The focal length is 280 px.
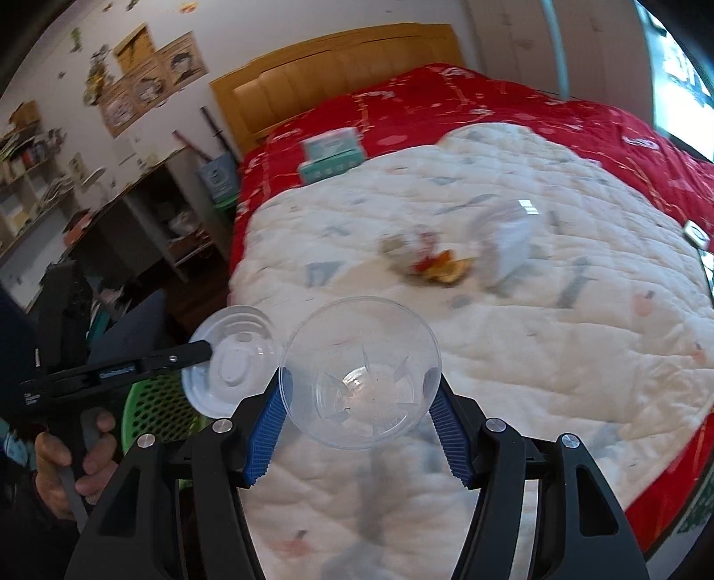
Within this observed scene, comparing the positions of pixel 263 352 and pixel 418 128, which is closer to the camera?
pixel 263 352

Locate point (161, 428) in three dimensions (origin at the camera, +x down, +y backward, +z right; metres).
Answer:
(0.279, -0.452, -0.435)

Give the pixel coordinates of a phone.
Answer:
[696, 232]

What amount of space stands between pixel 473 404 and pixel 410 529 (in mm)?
108

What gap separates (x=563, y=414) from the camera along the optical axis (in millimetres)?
146

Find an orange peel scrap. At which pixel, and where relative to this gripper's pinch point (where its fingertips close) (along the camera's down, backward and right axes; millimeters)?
[446,268], offset (-73, -143, 92)

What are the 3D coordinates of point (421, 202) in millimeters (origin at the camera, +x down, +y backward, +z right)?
(-157, -395, 101)

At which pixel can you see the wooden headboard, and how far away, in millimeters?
[339, 72], 1296 millimeters

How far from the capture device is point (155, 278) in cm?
186.7

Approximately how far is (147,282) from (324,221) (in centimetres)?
229.2

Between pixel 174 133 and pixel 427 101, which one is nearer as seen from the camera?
pixel 427 101

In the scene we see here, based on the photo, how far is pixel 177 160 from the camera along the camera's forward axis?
1.206m

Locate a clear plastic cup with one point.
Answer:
[362,375]

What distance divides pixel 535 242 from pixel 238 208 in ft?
3.158

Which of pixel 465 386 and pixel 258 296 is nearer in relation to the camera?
pixel 465 386

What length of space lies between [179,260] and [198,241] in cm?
19.1

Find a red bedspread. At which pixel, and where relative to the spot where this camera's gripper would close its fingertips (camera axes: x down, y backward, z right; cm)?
(491, 103), offset (-97.9, -78.7, 63.4)

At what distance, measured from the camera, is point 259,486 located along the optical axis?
0.604 ft

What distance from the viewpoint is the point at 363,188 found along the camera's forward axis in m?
0.470

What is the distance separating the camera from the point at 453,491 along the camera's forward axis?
0.435ft

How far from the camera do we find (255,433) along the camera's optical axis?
72mm

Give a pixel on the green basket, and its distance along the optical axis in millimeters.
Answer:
(156, 402), 455 millimeters

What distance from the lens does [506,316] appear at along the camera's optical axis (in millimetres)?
217
